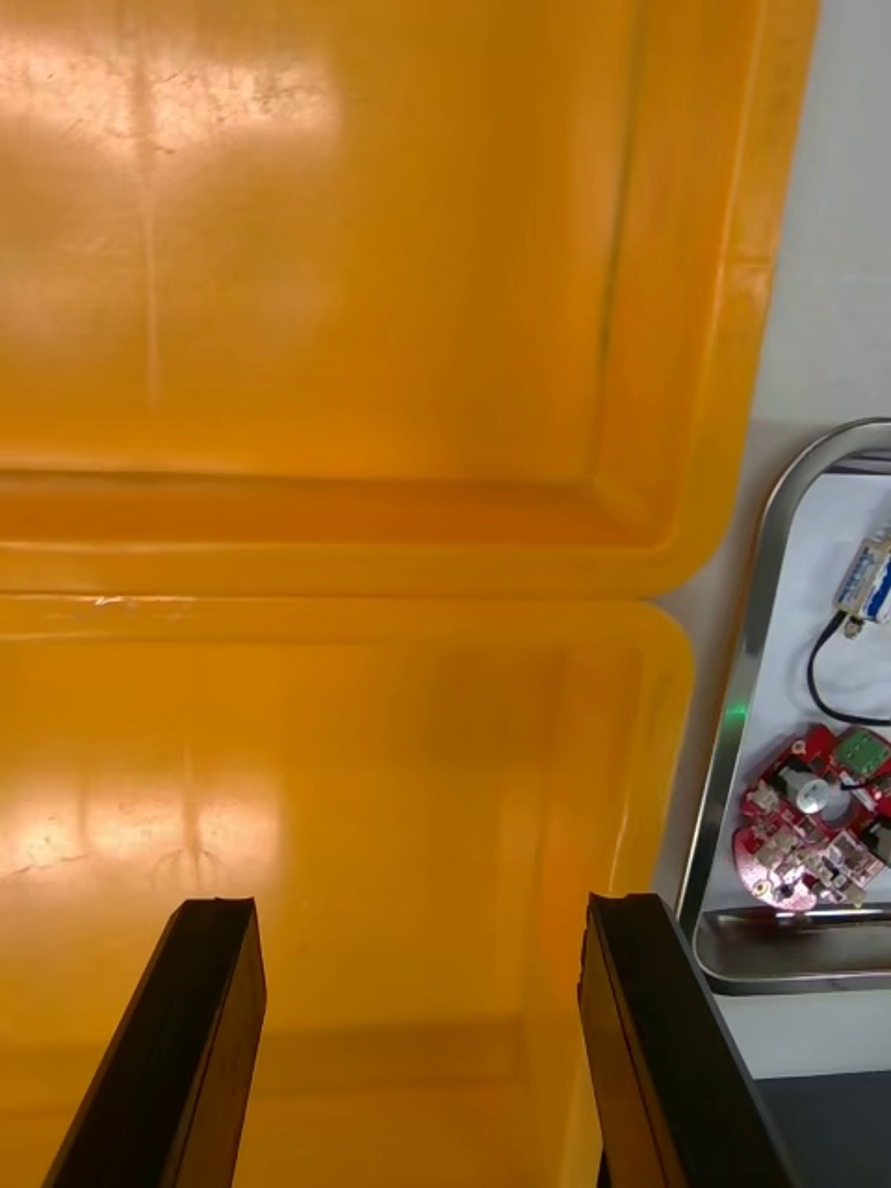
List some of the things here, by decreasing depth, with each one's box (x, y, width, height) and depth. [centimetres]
1. silver metal tray: [678, 420, 213, 575]; 33.2 cm
2. red circuit board: [733, 726, 158, 185]; 31.7 cm
3. yellow plastic bin: [0, 598, 691, 590]; 30.6 cm
4. yellow plastic bin: [0, 0, 817, 598]; 24.0 cm

